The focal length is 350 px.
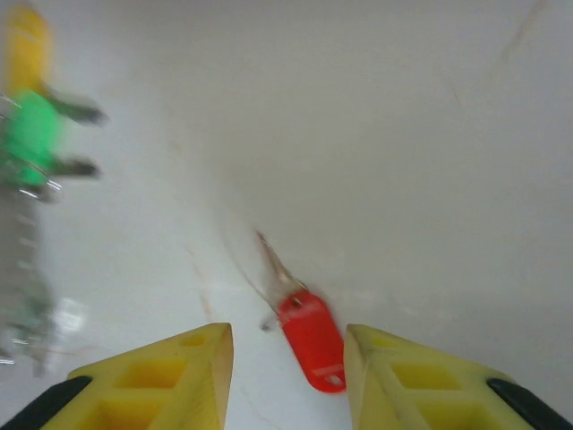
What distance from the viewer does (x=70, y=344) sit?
0.647ft

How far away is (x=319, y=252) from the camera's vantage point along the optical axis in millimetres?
144

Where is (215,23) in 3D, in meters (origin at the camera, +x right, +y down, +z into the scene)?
(-0.028, -0.076, 0.139)

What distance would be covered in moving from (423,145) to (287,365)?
0.11m

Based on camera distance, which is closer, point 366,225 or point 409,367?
point 409,367

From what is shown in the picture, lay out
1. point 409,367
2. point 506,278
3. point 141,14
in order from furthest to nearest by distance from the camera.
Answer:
point 141,14 > point 506,278 > point 409,367

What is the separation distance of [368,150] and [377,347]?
0.251 feet

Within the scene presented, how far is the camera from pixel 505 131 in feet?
0.38

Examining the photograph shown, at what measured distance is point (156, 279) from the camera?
171mm

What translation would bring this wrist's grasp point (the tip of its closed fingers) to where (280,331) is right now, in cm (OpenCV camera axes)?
(-0.3, 1.8, 6.3)

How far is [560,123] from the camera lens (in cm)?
11.2

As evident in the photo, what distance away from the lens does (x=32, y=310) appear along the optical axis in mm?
201

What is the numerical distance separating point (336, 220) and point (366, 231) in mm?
13

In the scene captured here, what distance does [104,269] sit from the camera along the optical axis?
179mm

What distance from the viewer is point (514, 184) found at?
11.9 cm

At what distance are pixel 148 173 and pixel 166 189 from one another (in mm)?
12

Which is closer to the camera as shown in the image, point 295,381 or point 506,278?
point 506,278

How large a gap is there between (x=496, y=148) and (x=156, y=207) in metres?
0.14

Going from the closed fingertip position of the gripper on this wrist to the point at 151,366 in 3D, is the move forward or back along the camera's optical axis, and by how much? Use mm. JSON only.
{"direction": "back", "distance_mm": 22}

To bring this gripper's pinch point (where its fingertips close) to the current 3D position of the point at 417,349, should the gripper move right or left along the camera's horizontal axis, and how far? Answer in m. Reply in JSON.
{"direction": "right", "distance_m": 0.027}

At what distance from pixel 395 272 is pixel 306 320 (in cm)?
4.1

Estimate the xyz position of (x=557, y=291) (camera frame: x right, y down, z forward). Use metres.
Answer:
(0.095, 0.027, 0.122)

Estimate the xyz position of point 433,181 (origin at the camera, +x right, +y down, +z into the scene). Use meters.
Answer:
(0.054, -0.012, 0.127)

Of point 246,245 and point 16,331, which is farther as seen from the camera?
point 16,331

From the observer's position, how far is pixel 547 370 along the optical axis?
128mm

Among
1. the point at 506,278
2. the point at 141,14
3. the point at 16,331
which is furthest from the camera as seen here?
the point at 16,331

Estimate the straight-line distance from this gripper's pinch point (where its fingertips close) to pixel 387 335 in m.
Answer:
0.03
